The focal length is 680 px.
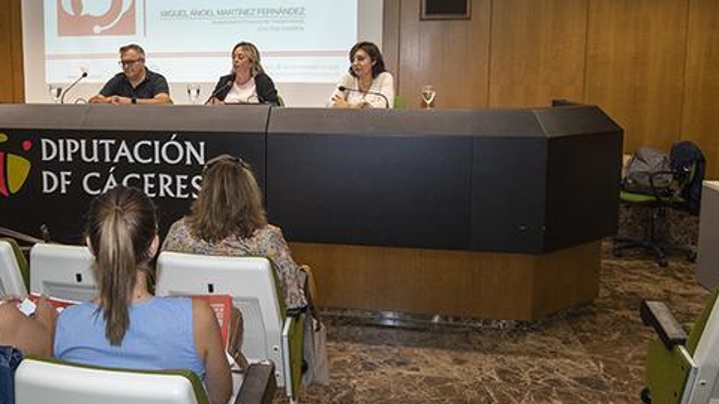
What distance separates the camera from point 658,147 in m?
6.34

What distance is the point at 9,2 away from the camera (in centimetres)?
639

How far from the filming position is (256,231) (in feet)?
8.17

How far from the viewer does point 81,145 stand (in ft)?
12.6

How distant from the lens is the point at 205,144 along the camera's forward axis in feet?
12.4

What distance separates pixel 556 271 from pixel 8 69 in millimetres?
5601

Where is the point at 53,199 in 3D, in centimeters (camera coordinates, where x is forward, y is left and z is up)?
(394, 188, 1)

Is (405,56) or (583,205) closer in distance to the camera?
(583,205)

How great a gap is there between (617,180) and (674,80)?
2.50m

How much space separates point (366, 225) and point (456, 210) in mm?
476

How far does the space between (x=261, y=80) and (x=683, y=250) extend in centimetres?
343

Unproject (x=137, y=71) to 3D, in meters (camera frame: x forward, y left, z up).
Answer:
(4.64, 1.60, 0.94)

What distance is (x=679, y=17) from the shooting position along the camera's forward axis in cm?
610

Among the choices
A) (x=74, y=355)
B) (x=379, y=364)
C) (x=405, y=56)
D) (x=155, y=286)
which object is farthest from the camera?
(x=405, y=56)

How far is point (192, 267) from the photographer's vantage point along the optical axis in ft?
7.15

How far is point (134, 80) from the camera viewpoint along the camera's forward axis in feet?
15.4

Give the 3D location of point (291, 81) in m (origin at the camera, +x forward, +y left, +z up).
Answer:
(6.19, 0.64, 1.12)

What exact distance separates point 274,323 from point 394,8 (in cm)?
447

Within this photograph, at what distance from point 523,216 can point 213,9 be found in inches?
148

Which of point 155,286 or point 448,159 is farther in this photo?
point 448,159

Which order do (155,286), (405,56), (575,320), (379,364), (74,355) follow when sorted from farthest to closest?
(405,56)
(575,320)
(379,364)
(155,286)
(74,355)

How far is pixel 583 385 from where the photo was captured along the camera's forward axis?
3385mm
